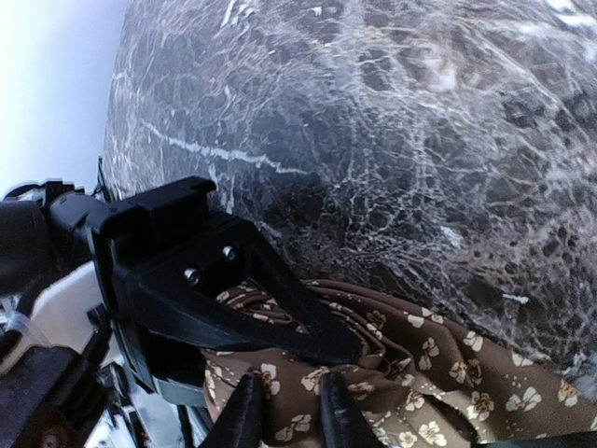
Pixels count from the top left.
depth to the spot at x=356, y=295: 12.0cm.
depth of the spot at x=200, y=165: 22.0cm.
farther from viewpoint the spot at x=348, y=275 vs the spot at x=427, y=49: The spot at x=348, y=275.
